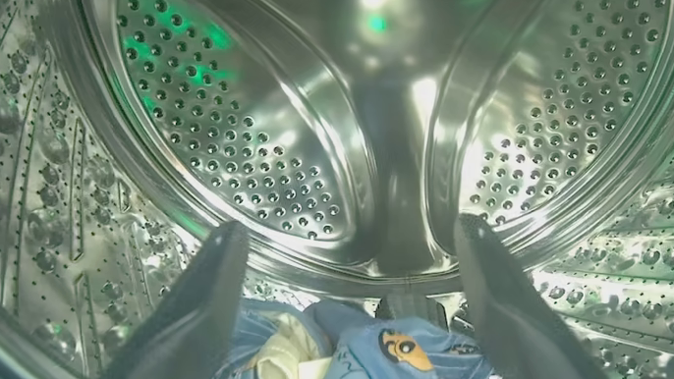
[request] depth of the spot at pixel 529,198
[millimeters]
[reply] The camera is separated from the spot at pixel 529,198 by 443 mm.
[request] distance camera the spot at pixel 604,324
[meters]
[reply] The depth of the spot at pixel 604,324 is 0.346 m.
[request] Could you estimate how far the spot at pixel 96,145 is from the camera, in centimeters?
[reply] The z-distance from the camera to the spot at pixel 96,145 is 38.9 cm.
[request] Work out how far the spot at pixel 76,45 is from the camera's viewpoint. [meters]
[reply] Looking through the camera, the spot at pixel 76,45 is about 0.386 m away.
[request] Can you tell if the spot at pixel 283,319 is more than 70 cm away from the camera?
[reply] No
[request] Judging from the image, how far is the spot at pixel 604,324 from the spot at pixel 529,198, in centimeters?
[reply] Between the spot at pixel 604,324 and the spot at pixel 529,198, the distance is 13.5 cm.
